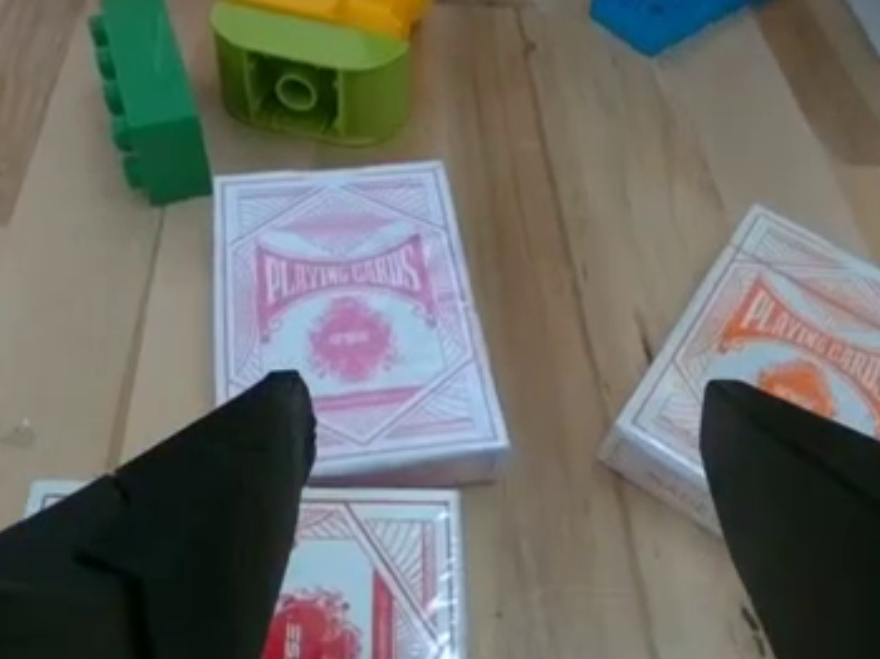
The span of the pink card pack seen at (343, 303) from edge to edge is 6 centimetres.
